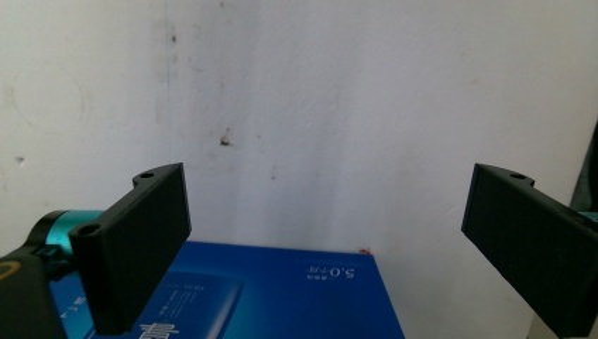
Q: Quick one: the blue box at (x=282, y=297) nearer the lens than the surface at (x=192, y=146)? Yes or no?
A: Yes.
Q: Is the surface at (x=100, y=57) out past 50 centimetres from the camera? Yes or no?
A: No.
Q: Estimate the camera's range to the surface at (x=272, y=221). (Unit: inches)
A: 9.3 inches.
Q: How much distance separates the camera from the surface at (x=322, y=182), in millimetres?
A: 228 millimetres.
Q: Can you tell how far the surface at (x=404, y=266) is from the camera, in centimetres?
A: 24.5 centimetres.
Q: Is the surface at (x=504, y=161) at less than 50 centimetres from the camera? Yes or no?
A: Yes.
